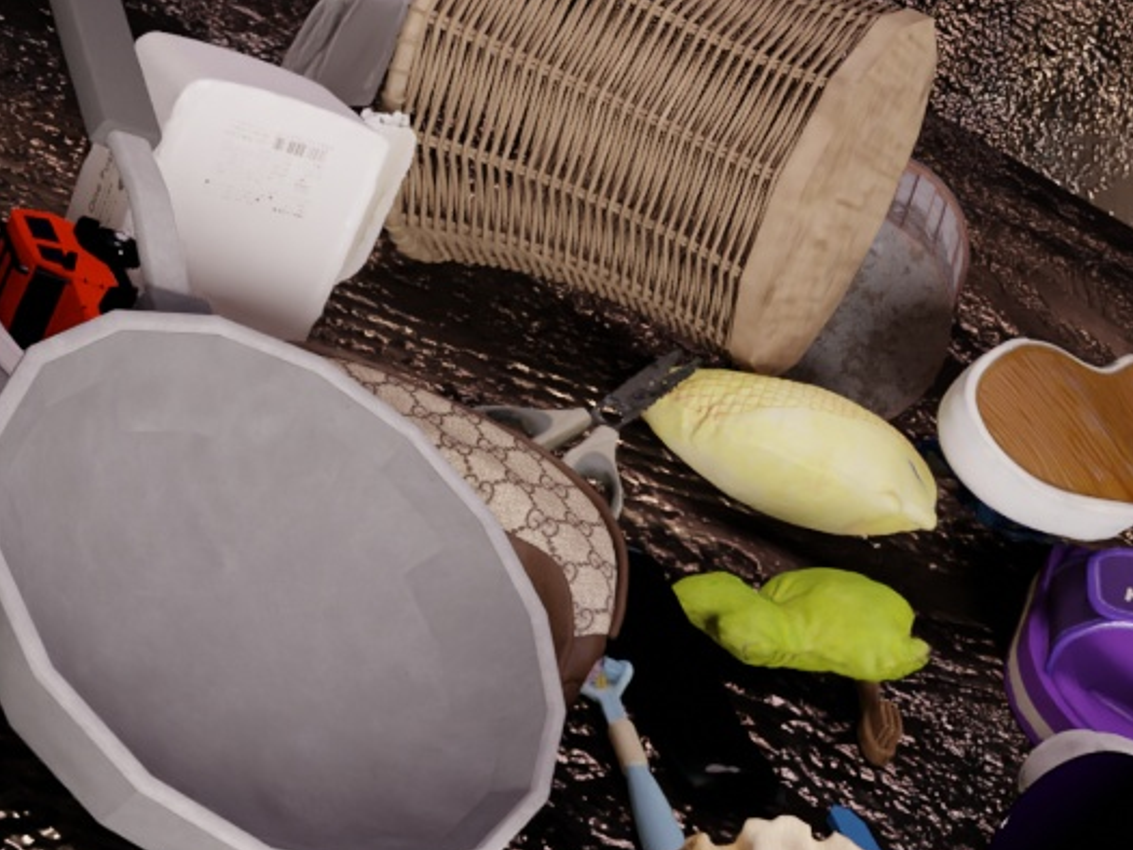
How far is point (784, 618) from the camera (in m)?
0.766
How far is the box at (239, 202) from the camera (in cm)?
80.9
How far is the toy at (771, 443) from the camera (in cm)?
95.2
